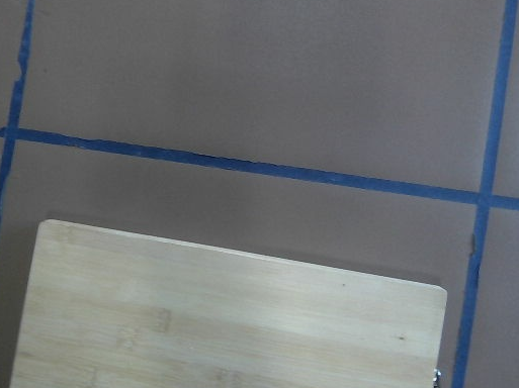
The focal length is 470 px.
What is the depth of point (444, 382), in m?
0.380
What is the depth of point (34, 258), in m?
0.385
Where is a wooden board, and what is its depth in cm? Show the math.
Location: (141, 324)
Endpoints: (24, 315), (430, 383)
Span in pixels = √((430 - 24)² + (383 - 315)²) = 412 px
True span ≈ 33.2 cm
Depth = focal length × true span / span in pixels = 470 × 33.2 / 412 = 37.9 cm
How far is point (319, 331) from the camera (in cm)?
37.5
